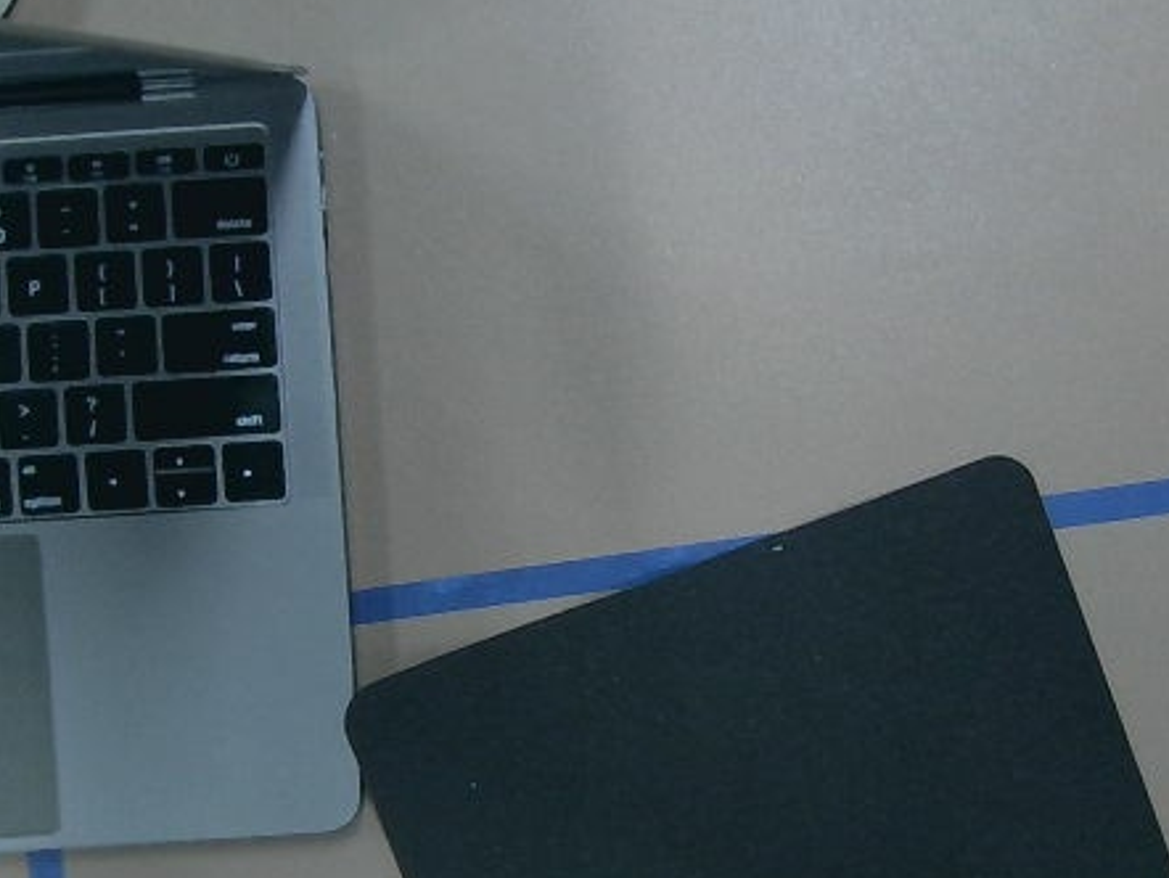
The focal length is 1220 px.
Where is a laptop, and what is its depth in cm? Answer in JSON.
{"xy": [115, 633], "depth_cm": 34.1}
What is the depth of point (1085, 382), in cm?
34.9
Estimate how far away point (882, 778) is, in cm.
34.8
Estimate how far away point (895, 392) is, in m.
0.35
